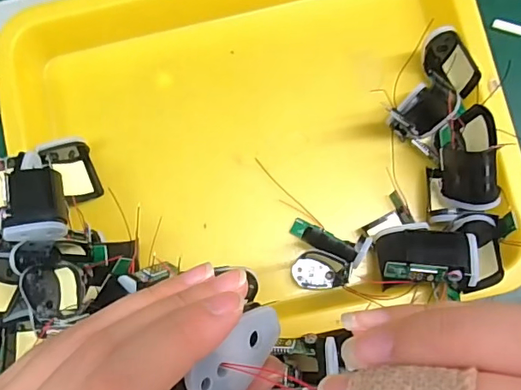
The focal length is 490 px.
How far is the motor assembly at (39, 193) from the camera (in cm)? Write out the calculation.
Endpoints: (33, 153), (33, 243)
Actual size ≈ 5.8 cm
Size in pixels = 243 - 153 = 90 px
Distance = focal length · actual size / size in pixels = 490 · 5.8 / 90 = 31.6 cm
